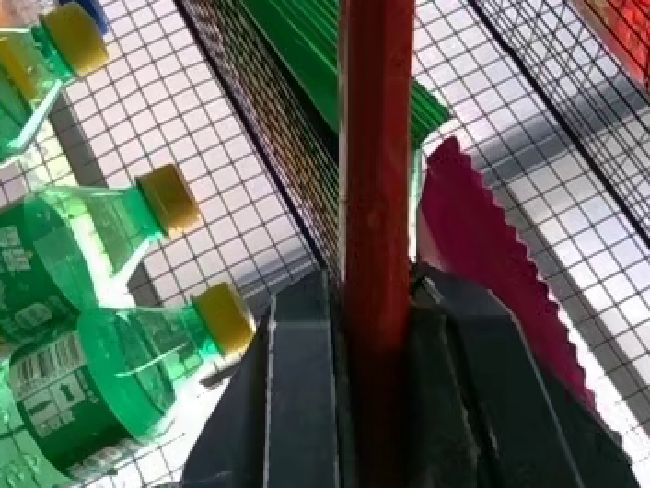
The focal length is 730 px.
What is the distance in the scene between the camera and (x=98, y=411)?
0.881ft

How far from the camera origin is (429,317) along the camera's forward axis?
0.081 m

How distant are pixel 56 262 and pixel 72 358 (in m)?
0.045

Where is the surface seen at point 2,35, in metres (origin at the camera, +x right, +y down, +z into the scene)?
(-0.133, -0.087, 0.292)

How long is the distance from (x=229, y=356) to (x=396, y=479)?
8.95 inches

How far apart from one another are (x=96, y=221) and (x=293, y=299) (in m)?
0.244

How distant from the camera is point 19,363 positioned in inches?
10.89

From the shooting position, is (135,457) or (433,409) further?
(135,457)

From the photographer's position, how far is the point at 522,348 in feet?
0.246

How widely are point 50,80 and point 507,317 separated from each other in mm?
274

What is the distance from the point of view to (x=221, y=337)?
29.3 centimetres

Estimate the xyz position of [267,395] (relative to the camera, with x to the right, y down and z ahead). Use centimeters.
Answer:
(-0.5, 1.4, 7.0)

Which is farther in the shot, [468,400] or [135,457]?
[135,457]

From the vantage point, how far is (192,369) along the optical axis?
295 mm

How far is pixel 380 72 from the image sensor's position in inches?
2.73

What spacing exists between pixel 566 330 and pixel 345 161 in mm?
65

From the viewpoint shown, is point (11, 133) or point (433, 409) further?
point (11, 133)

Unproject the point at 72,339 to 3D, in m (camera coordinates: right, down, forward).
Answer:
(-0.097, 0.037, 0.278)

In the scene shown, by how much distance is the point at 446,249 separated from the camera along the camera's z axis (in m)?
0.129

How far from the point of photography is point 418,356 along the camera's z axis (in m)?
0.076

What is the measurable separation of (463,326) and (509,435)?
0.050 ft
